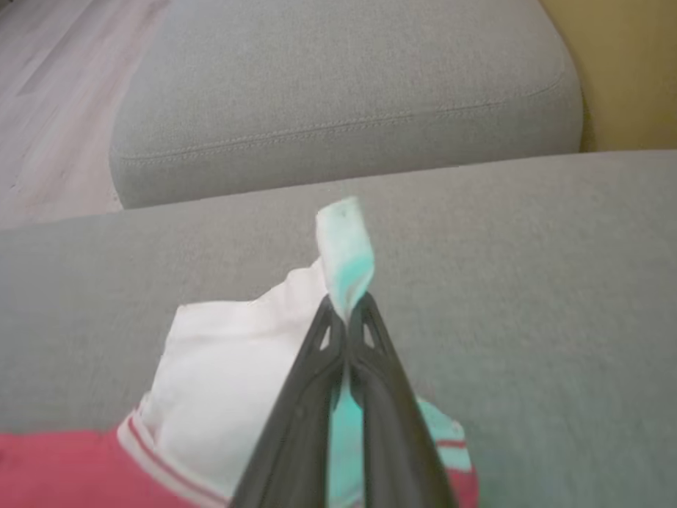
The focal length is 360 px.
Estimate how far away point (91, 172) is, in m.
1.033
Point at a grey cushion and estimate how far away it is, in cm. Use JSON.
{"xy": [341, 89], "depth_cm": 38.3}
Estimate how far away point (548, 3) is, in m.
0.439
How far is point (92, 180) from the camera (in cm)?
101.6
